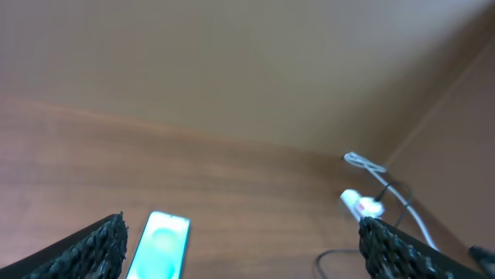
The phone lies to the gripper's left.
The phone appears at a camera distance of 38.8 cm.
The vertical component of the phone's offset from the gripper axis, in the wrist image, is 24.3 cm down.
